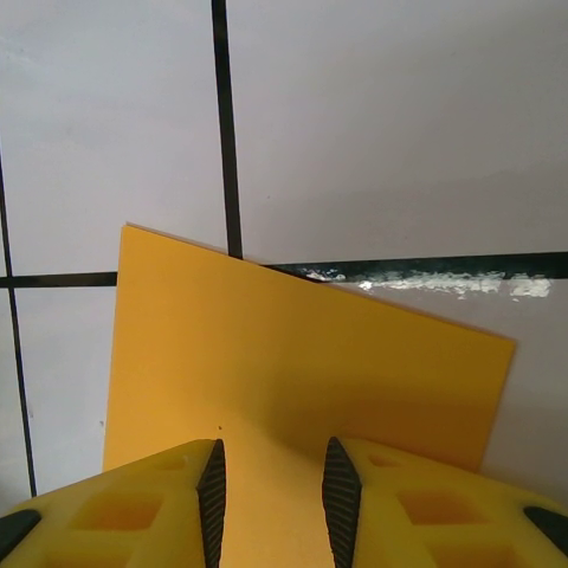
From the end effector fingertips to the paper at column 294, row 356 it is 21 mm.
